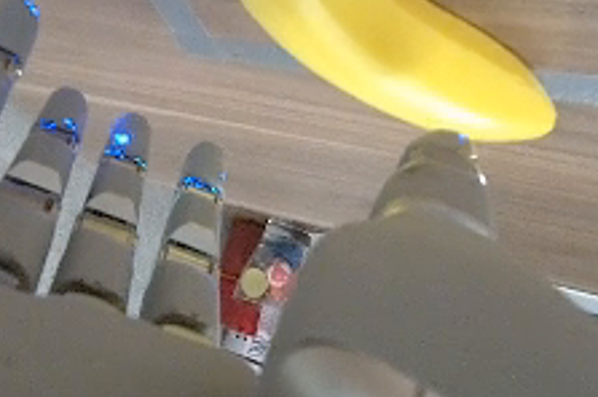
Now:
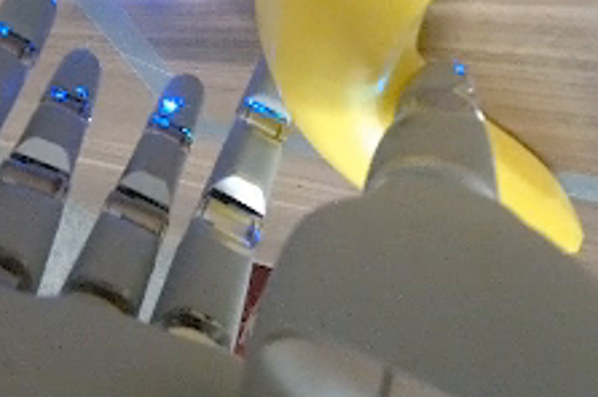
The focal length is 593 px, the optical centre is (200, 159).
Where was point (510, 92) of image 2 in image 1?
out of view
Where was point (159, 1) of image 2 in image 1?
out of view
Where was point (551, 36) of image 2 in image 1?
out of view
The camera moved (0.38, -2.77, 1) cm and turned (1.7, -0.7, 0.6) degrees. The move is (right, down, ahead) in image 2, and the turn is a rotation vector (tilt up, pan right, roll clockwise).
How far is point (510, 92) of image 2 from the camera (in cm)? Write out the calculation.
Match in image 1: out of view, so can't triangulate
Depth ~ 16.8 cm
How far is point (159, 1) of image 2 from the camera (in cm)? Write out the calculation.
Match in image 1: out of view, so can't triangulate
Depth ~ 19.2 cm
